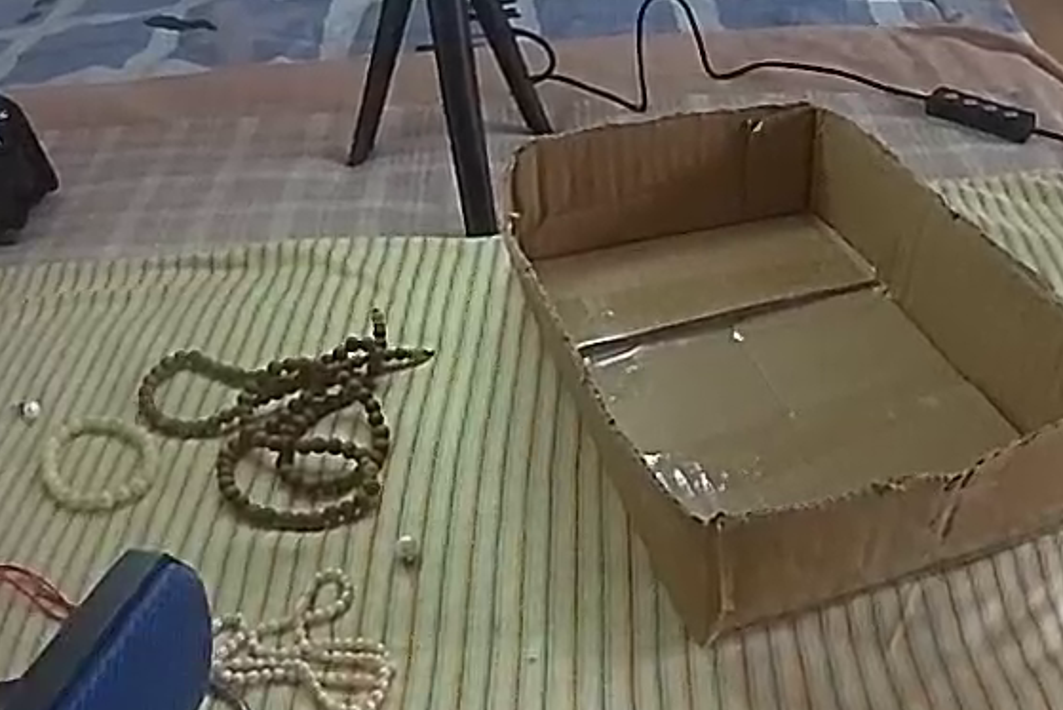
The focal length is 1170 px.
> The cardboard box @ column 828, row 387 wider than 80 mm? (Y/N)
Y.
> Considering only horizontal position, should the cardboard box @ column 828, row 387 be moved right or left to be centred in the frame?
Left.
